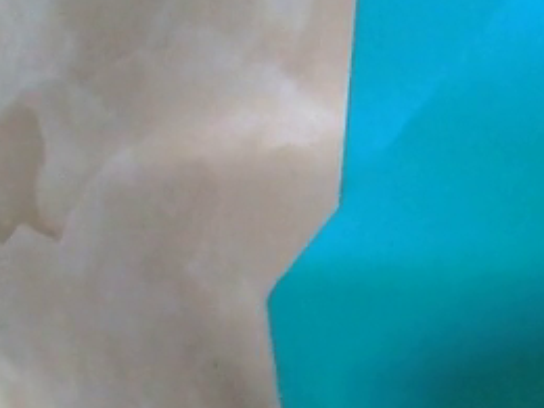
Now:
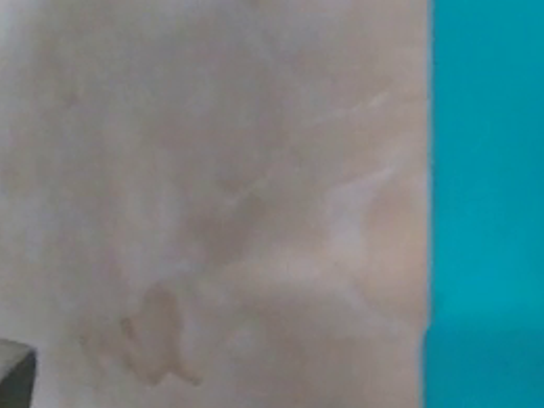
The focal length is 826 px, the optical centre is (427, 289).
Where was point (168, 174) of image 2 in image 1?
out of view
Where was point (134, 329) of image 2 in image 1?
out of view
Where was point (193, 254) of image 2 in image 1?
[65, 52]
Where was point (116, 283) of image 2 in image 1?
out of view
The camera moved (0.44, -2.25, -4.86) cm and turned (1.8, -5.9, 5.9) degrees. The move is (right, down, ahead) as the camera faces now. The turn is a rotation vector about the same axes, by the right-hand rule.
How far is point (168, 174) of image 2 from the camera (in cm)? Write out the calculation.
Same point in image 1: out of view, so can't triangulate
Estimated depth ≈ 20.3 cm
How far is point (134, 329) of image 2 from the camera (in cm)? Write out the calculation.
Same point in image 1: out of view, so can't triangulate
Estimated depth ≈ 23.2 cm
